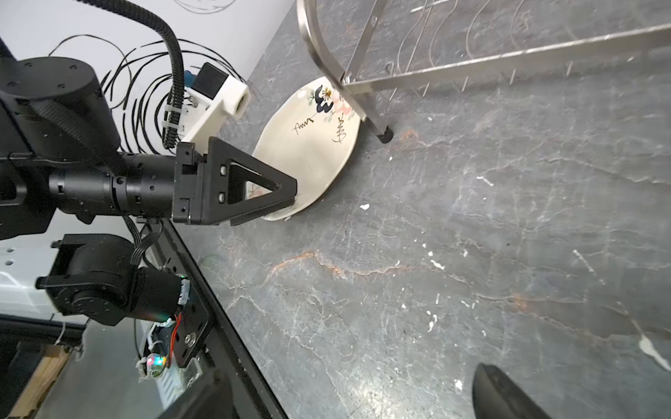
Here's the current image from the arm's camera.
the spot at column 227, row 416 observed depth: 0.095 m.
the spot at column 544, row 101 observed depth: 0.235 m.
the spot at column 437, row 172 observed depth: 0.274 m.
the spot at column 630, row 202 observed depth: 0.177 m.
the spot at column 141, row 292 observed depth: 0.406 m.
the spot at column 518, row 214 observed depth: 0.216 m.
